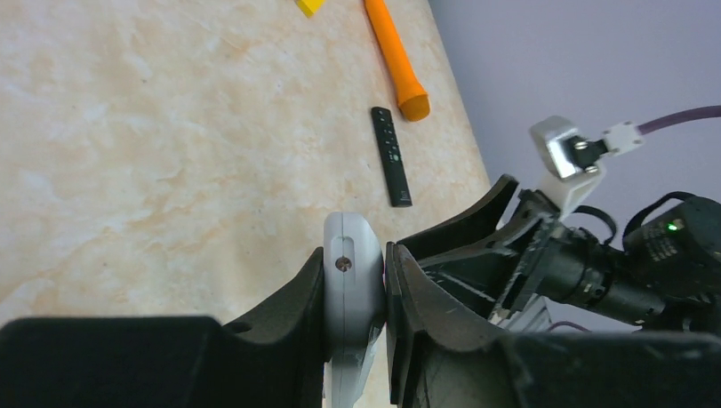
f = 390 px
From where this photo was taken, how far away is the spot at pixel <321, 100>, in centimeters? 49.9 cm
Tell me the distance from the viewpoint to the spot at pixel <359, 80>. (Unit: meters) 0.573 m
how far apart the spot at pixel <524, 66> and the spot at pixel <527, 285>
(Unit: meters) 0.642 m
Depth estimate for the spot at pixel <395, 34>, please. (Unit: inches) 24.5 in
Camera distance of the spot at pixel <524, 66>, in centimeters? 78.4 cm
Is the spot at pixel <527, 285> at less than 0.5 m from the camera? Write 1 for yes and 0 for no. 1
